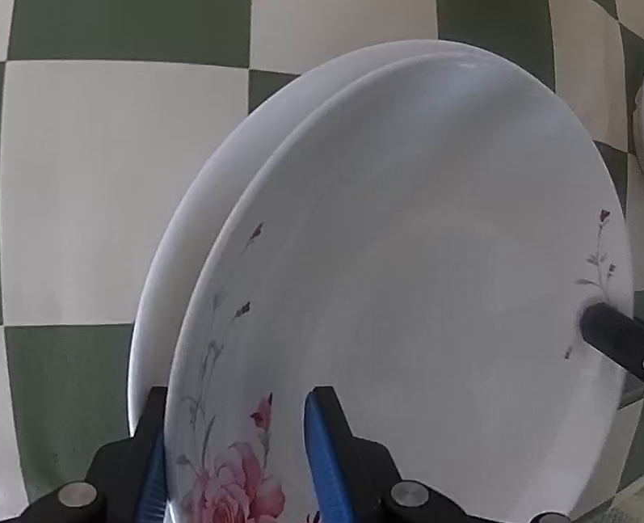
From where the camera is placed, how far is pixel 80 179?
0.132 meters

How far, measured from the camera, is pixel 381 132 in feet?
0.435

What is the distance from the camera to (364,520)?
0.072m

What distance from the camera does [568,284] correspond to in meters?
0.186

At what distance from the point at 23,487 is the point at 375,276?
13.7 cm

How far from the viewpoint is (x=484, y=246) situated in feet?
0.559

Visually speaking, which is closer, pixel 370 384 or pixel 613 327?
pixel 370 384

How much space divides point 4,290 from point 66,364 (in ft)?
0.100

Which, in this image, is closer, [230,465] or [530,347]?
[230,465]

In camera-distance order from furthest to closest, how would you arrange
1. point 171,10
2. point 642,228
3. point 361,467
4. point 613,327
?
point 642,228
point 613,327
point 171,10
point 361,467

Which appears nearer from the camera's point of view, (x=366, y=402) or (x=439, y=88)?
(x=439, y=88)

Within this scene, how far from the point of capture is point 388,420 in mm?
162

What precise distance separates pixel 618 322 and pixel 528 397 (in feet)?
0.167

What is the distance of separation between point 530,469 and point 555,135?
0.434 ft

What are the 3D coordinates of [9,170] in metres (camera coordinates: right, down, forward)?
(-0.090, -0.027, 0.122)

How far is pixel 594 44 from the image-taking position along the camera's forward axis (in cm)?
23.6

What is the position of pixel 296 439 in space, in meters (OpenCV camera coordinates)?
(-0.006, 0.052, 0.137)

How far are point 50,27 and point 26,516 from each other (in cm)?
13.4

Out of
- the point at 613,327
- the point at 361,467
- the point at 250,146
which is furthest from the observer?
the point at 613,327

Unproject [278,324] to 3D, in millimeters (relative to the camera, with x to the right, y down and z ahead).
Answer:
(-12, 17, 133)

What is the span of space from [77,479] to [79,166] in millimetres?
104

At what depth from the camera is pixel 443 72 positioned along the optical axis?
0.129 m

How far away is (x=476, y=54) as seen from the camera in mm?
129
